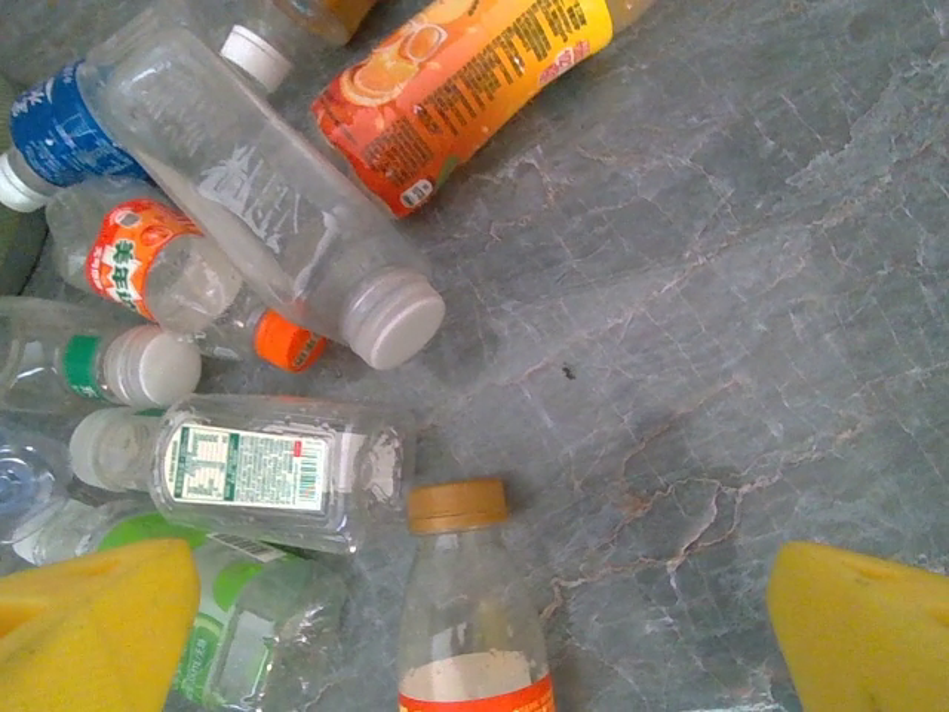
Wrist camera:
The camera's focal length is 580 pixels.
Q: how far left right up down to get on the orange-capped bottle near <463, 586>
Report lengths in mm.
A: left by 7, down by 97
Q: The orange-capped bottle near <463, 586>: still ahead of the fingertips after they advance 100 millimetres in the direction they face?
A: Nope.
